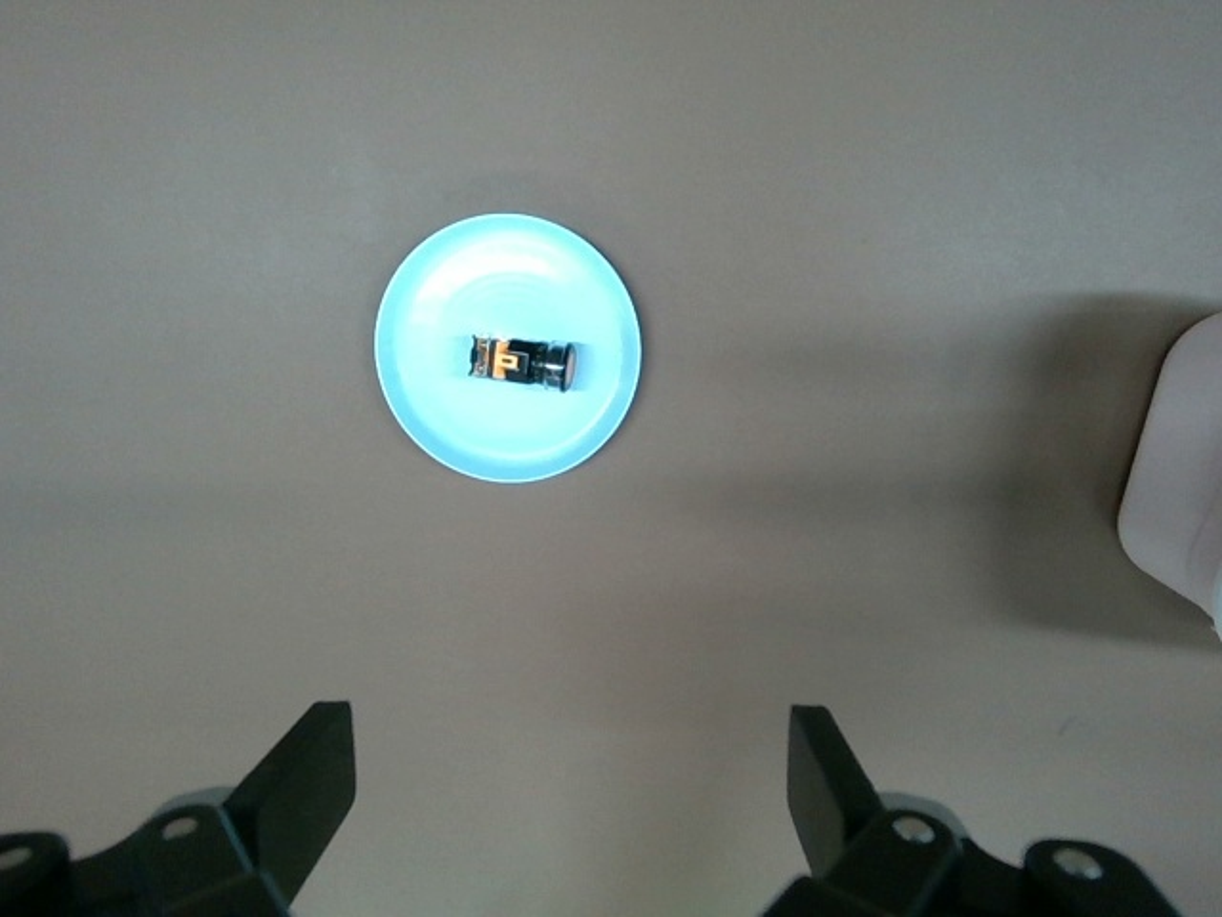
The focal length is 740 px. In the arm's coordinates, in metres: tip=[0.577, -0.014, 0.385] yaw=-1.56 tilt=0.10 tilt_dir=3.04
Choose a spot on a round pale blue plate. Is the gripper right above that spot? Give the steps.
Round pale blue plate: pixel (499, 276)
Where the gripper would land: (608, 452)
Offset right in the picture: about -0.074 m
Offset up in the picture: about 0.128 m
Picture right, in the arm's axes = (cos(yaw), sin(yaw)) = (cos(-1.56), sin(-1.56)) = (0.011, -1.000)
Picture up, in the arm's axes = (-sin(yaw), cos(yaw)) = (1.000, 0.011)
Move = offset right * picture right + offset up * picture up = -0.074 * (0.011, -1.000) + 0.128 * (1.000, 0.011) = (0.127, 0.075) m
New position = tip + move = (0.577, -0.014) + (0.127, 0.075) = (0.704, 0.061) m
Length of the move = sqrt(0.127^2 + 0.075^2) = 0.147 m
Lined up (within 0.02 m)? 0.147 >= 0.02, so no
